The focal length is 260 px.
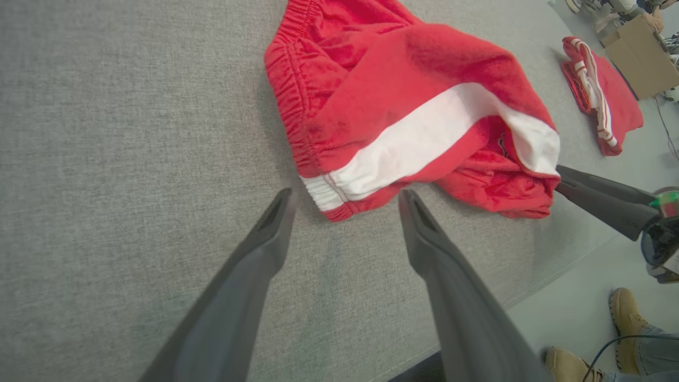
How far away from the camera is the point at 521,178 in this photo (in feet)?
0.65

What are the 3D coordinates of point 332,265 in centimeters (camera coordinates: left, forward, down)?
(0.5, 15.5, 5.0)

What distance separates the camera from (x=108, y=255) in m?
0.11

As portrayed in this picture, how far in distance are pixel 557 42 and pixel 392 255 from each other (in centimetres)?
48.9

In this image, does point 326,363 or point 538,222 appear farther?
point 538,222

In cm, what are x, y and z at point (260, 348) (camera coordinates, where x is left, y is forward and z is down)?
(4.2, 13.2, 8.8)

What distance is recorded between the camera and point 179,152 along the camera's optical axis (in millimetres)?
132

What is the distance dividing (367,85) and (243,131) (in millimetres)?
75

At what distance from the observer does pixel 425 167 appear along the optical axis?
15.1 cm

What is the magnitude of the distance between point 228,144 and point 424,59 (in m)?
0.12

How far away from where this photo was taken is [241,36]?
0.16 meters

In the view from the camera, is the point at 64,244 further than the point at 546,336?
No

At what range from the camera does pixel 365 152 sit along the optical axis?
5.19 inches

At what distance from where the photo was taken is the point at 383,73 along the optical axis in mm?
129

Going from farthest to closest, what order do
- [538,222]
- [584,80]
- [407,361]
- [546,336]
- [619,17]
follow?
[619,17], [546,336], [584,80], [538,222], [407,361]

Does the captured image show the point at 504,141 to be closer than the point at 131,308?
No

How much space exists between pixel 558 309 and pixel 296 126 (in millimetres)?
970

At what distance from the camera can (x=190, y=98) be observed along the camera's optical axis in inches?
5.55

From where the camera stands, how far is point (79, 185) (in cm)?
11.2

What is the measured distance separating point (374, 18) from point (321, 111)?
112 mm

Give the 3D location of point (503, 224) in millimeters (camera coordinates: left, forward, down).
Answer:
(-144, 227, 39)

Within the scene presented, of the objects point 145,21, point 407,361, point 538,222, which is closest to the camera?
point 145,21

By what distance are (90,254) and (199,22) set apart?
0.14 m
